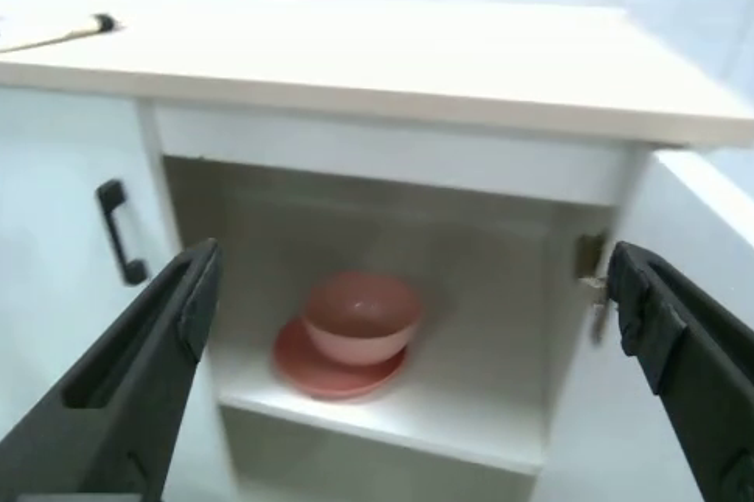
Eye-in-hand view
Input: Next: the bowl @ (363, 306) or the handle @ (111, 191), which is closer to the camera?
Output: The handle.
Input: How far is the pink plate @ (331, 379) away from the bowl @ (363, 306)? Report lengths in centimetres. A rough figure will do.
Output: ~11 cm.
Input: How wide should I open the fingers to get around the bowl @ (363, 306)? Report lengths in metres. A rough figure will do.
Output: ~0.13 m.
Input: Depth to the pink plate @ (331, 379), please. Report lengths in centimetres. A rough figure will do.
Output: ~57 cm.
